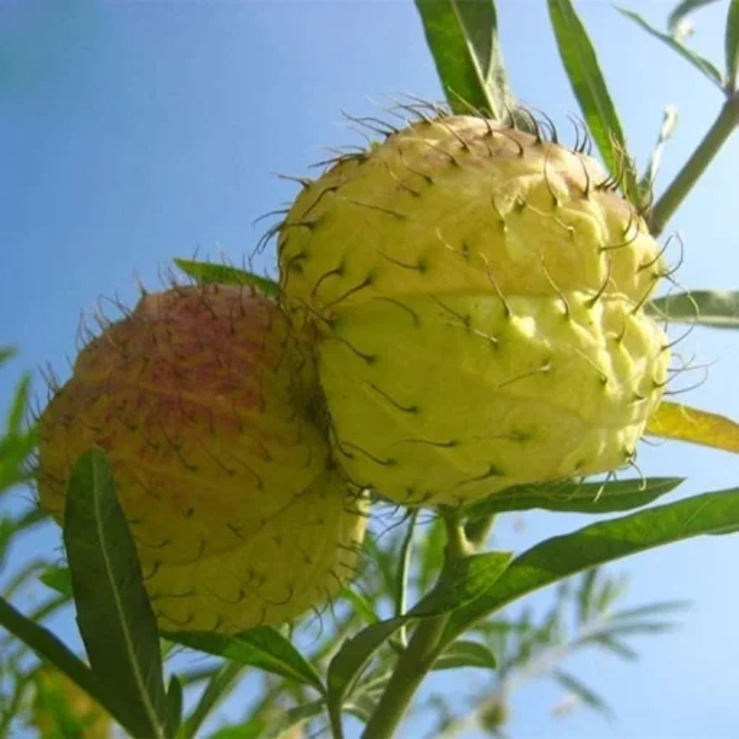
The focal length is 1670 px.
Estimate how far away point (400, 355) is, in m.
0.253
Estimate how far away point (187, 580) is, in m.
0.283
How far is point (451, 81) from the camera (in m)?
0.324
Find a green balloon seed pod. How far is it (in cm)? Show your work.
Location: (476, 310)
Edges: (345, 160), (612, 470)
Size in pixels = √((612 - 345)² + (470 - 160)²) = 409 px
Real size ≈ 6.3 cm
Distance from the camera = focal length · real size / size in pixels = 1670 · 6.3 / 409 = 25.7 cm
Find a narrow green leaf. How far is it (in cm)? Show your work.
Location: (578, 497)
Edges: (465, 512), (680, 483)
Size in pixels = √((680 - 465)² + (512 - 483)²) = 217 px
Real size ≈ 3.9 cm
Distance from the camera = focal length · real size / size in pixels = 1670 · 3.9 / 217 = 30.0 cm
